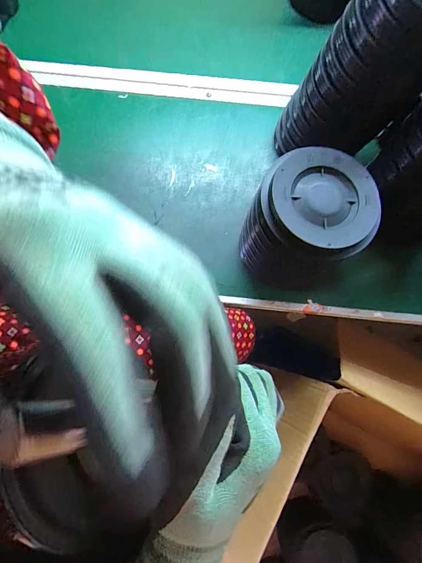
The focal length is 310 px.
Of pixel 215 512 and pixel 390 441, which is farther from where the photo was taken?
pixel 390 441

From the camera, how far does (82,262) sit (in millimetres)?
91

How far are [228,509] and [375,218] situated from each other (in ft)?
0.907

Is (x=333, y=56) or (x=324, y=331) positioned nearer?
(x=333, y=56)

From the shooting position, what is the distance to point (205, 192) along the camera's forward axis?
46.1cm

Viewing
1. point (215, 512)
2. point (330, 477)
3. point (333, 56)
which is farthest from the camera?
point (330, 477)

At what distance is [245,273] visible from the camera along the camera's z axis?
0.431 meters

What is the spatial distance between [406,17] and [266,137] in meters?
0.227

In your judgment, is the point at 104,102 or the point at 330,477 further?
the point at 330,477

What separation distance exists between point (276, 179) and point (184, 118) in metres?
0.275

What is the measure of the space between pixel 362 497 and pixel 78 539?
2.005ft

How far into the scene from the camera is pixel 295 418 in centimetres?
43.6

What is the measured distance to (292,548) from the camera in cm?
58.1

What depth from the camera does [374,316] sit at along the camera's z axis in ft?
1.369

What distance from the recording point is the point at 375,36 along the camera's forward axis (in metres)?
0.304

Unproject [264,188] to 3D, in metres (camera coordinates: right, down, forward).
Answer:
(0.054, -0.094, 0.312)

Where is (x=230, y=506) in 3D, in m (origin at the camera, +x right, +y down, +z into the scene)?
(0.011, 0.125, 0.171)

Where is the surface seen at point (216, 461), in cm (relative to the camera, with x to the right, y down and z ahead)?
(0.3, 9.6, 16.4)

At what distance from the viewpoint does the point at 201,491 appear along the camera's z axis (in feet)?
0.534

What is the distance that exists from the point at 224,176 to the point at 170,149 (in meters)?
0.095

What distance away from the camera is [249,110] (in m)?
0.507

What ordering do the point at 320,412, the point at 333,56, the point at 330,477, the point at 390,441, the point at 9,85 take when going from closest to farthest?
1. the point at 9,85
2. the point at 333,56
3. the point at 320,412
4. the point at 330,477
5. the point at 390,441

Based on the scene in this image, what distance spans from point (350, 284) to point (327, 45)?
29.4cm
